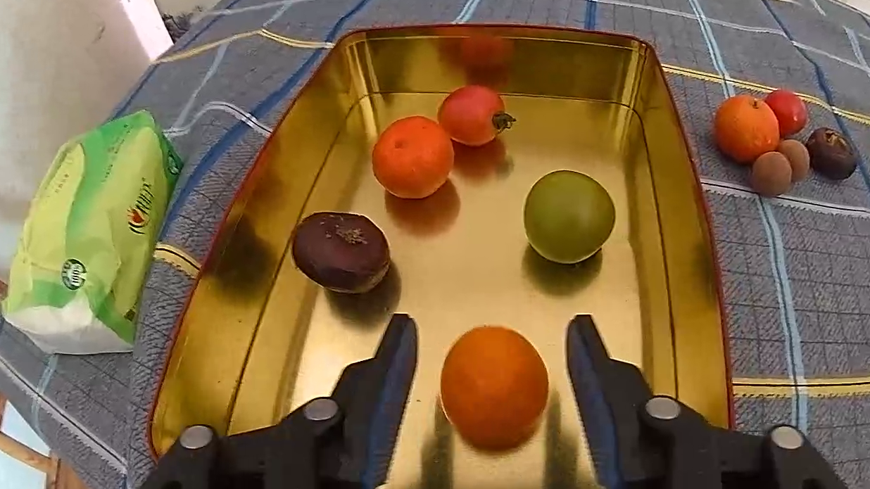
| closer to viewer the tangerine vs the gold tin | the gold tin |
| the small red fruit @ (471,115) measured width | 3 centimetres |
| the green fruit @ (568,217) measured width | 4 centimetres |
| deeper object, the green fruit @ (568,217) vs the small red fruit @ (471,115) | the small red fruit |
